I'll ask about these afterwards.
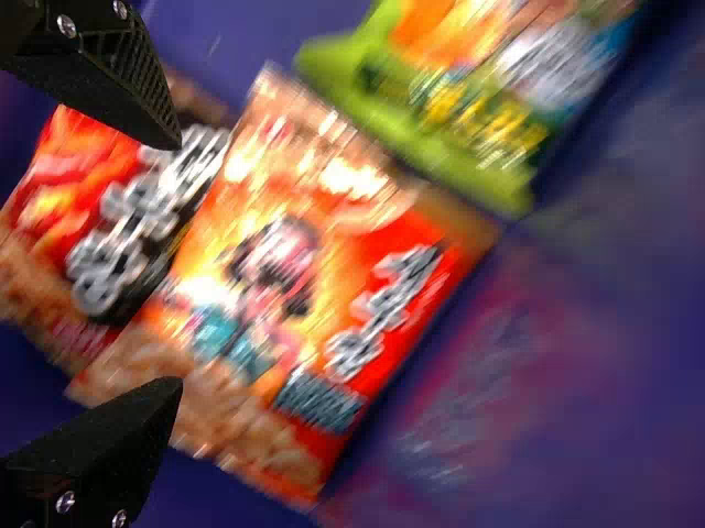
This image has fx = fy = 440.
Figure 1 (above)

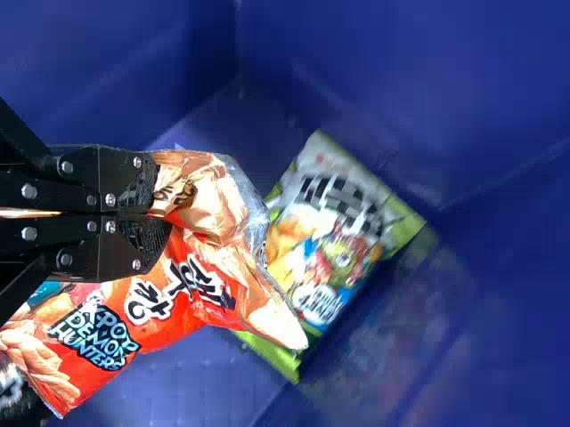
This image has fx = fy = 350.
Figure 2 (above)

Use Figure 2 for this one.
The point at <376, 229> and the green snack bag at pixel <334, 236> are 36mm apart.
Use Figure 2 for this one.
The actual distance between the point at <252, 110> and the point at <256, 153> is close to 44mm.
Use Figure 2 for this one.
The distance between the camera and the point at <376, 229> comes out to 295mm.
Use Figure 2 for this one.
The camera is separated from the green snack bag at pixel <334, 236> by 292mm.
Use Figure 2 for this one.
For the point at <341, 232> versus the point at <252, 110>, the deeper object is the point at <252, 110>.
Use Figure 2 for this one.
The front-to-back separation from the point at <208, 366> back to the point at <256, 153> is 45mm.
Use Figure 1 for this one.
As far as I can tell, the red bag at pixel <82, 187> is 257mm from the camera.
